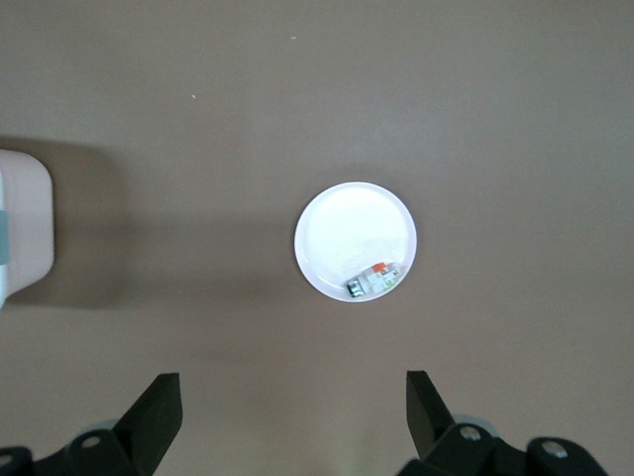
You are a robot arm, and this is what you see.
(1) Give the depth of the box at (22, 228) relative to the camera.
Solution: Its depth is about 49.3 centimetres.
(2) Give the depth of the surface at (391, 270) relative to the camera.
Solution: Its depth is about 58.4 centimetres.
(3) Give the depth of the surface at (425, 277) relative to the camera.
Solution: Its depth is about 61.0 centimetres.
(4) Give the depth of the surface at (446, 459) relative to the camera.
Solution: Its depth is about 9.3 centimetres.
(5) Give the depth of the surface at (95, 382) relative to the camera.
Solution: Its depth is about 63.5 centimetres.
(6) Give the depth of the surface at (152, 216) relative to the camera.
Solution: Its depth is about 58.9 centimetres.
